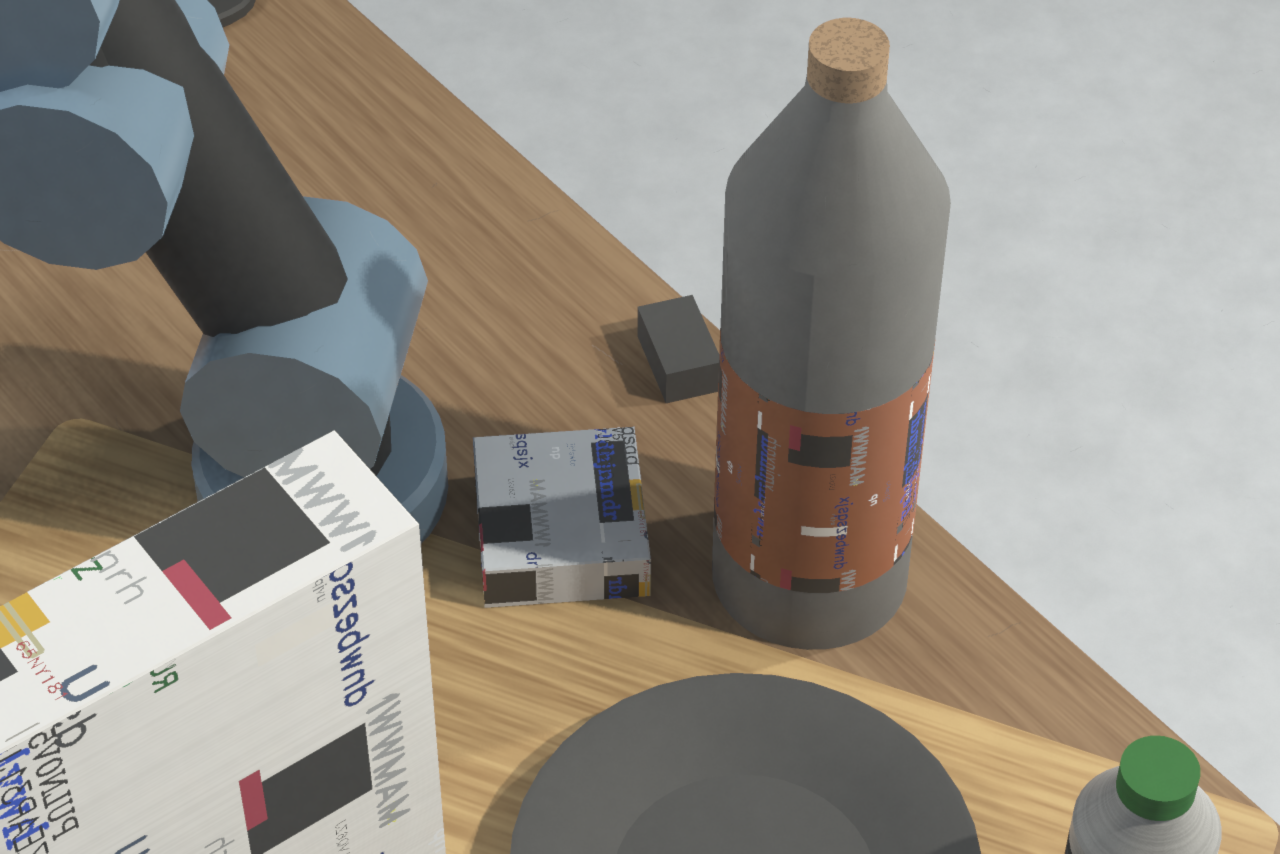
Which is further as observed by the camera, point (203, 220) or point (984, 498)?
point (984, 498)

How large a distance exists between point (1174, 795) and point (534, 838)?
26.8 centimetres

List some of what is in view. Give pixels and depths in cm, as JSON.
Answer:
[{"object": "bottle", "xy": [826, 352], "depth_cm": 114.9}]

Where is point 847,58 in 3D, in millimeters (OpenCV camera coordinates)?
(76, -136, 1083)

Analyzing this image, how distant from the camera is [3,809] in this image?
91.3 centimetres

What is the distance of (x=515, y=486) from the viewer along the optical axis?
4.321 ft

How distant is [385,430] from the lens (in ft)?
4.28

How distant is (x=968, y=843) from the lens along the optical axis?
1.20 m

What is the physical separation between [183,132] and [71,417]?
267mm

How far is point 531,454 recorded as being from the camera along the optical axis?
4.362 feet

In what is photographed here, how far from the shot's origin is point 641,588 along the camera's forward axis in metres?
1.30

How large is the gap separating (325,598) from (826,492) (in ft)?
1.05

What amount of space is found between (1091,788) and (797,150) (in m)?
0.27

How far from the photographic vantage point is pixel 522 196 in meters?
1.48

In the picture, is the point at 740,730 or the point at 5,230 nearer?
the point at 5,230

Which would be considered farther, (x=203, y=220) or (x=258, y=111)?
(x=258, y=111)

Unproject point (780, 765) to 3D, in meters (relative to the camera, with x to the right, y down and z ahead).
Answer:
(0.059, 0.143, 1.242)

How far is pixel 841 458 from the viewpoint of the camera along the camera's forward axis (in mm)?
1196
